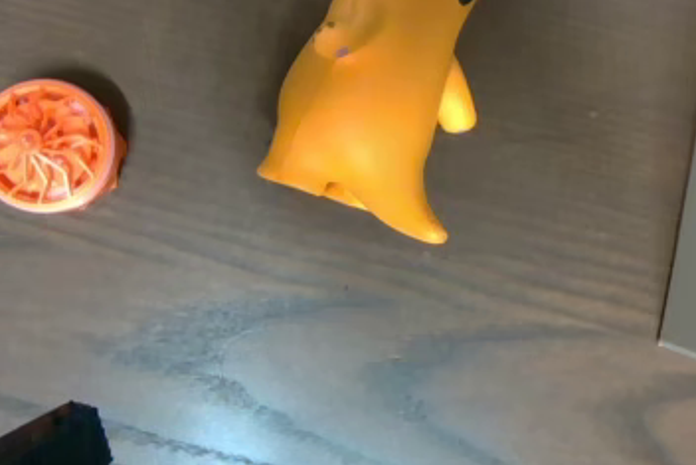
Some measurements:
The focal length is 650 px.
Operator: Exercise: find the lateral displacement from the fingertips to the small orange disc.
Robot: Around 135 millimetres to the left.
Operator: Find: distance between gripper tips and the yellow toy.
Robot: Estimated at 147 millimetres.
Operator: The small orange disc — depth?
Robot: Close to 245 millimetres.
